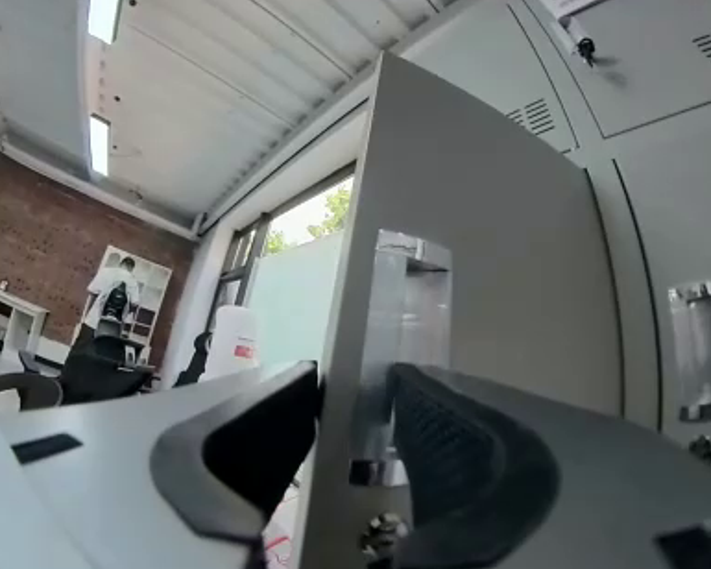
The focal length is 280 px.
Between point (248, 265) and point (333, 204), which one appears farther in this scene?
point (248, 265)

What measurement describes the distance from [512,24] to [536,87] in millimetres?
205

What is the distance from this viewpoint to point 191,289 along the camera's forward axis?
3.62 meters

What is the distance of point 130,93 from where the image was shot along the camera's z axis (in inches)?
69.71

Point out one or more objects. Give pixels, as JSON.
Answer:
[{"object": "door", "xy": [497, 217]}]

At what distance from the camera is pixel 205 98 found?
1.89 metres

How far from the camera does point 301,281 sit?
6.983ft

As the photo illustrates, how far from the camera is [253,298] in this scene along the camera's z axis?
8.923 feet

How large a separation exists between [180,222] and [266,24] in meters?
3.71

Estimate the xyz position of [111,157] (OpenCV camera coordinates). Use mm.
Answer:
(-3298, -1548, 2772)

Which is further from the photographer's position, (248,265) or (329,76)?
(248,265)

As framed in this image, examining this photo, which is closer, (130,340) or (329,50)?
(130,340)

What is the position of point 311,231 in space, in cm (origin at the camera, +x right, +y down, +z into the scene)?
(-37.5, -43.8, 230.7)

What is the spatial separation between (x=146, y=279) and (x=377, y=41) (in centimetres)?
433.0

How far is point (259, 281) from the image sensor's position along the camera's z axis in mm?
2755

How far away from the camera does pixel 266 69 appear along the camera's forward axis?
1.60 meters

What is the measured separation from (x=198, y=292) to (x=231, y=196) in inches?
52.30

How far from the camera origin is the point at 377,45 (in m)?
1.38
